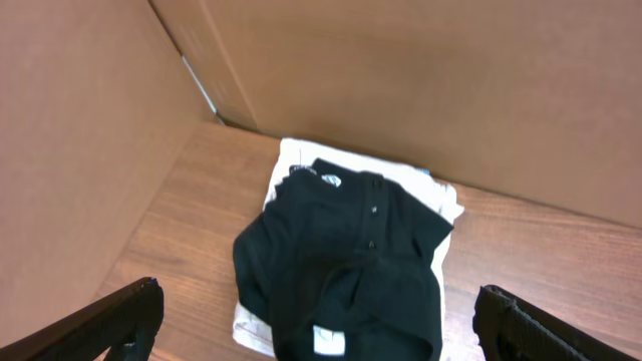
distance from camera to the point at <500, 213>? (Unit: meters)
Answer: Its depth is about 0.507 m.
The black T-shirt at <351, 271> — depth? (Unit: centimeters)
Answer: Somewhere near 33.5 cm.
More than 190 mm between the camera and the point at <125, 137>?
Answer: Yes.
